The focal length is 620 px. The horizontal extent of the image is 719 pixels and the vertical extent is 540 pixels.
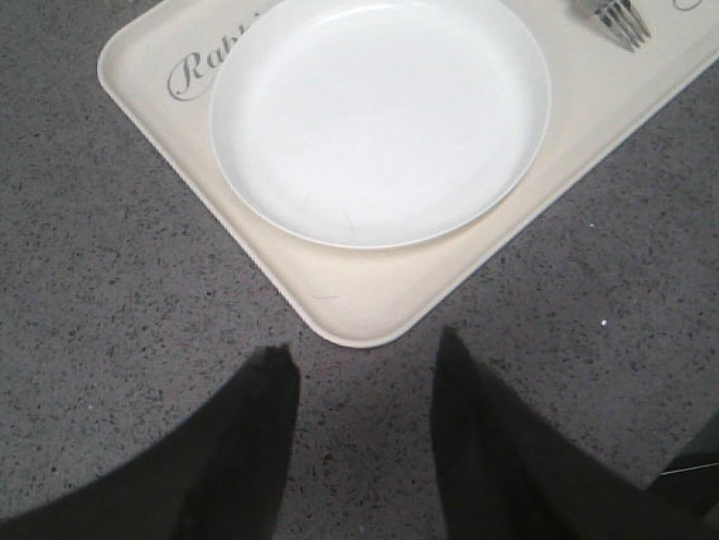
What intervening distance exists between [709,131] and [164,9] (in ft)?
1.087

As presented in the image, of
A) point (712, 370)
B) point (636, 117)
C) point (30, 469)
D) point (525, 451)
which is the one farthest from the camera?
point (636, 117)

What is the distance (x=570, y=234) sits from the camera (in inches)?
12.13

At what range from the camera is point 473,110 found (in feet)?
1.121

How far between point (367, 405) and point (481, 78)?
0.193 metres

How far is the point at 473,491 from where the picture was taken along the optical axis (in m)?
0.097

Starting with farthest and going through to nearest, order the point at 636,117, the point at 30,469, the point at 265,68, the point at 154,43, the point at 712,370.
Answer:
1. the point at 154,43
2. the point at 265,68
3. the point at 636,117
4. the point at 30,469
5. the point at 712,370

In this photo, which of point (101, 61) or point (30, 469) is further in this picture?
point (101, 61)

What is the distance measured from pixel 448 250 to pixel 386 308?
0.143 ft

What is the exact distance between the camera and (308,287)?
1.028 ft

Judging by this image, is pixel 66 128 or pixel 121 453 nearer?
pixel 121 453

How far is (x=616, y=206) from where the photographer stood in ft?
1.020

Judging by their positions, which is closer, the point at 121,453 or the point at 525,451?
the point at 525,451

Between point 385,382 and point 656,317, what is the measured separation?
12.9 centimetres

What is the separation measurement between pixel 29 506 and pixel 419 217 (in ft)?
0.748

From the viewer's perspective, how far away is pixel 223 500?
0.080m

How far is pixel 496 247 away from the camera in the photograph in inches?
11.99

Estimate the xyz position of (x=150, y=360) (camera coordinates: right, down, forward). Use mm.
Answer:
(-104, 45, 312)

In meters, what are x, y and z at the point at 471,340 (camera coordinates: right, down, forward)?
(0.053, 0.033, 0.294)

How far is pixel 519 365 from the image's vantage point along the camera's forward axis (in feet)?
0.939

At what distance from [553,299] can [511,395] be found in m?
0.210

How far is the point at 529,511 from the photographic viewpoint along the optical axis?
0.251ft

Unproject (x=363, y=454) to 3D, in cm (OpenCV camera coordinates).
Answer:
(0.2, 8.2, 28.0)
